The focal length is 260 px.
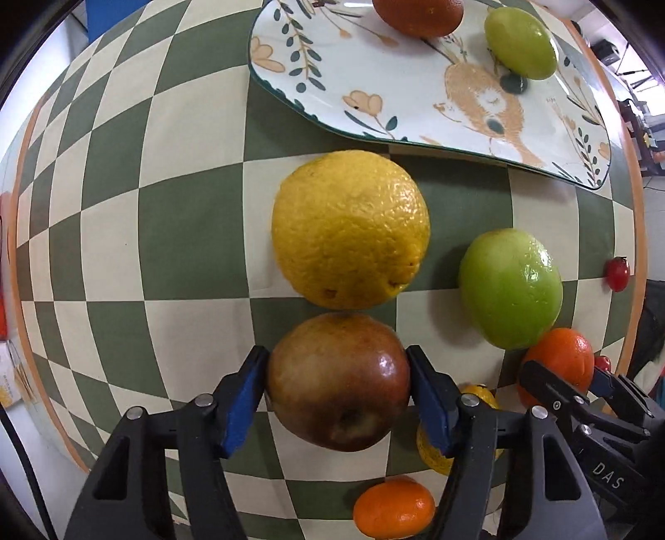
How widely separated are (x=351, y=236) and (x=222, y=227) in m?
0.087

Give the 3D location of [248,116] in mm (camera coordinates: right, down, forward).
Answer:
(-49, -93, 116)

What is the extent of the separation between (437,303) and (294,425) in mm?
95

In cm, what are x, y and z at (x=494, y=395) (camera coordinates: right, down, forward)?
(11.4, 8.1, 14.3)

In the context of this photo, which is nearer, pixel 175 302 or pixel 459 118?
pixel 459 118

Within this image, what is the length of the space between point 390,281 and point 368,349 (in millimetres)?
27

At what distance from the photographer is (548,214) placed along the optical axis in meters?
0.124

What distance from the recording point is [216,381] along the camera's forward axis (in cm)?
13.8

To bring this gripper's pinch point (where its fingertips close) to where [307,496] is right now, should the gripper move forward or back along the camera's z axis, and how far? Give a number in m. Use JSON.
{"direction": "forward", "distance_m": 0.025}

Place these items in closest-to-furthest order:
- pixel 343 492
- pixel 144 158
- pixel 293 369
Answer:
1. pixel 293 369
2. pixel 144 158
3. pixel 343 492

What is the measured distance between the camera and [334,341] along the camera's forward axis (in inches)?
3.57

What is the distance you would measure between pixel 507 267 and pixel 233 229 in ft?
0.432

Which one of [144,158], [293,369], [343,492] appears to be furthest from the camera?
[343,492]

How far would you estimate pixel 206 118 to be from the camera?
11.5 cm

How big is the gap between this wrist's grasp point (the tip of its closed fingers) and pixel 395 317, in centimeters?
3.6

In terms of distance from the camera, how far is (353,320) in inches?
3.94

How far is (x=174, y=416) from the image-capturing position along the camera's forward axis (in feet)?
0.222

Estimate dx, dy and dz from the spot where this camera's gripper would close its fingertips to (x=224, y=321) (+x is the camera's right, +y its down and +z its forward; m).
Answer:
(-0.062, -0.013, 0.002)

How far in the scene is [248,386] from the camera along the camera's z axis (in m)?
0.088

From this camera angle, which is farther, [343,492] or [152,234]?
[343,492]

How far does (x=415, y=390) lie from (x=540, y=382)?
0.271ft

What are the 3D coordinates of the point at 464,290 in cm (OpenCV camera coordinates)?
(6.0, 0.4, 10.7)

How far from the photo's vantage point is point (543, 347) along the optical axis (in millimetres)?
115

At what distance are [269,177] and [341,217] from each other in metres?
0.074

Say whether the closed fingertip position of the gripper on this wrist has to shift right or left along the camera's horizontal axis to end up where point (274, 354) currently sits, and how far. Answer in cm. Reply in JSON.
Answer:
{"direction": "left", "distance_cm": 2.4}

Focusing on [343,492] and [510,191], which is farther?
[343,492]

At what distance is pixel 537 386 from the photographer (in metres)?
0.101
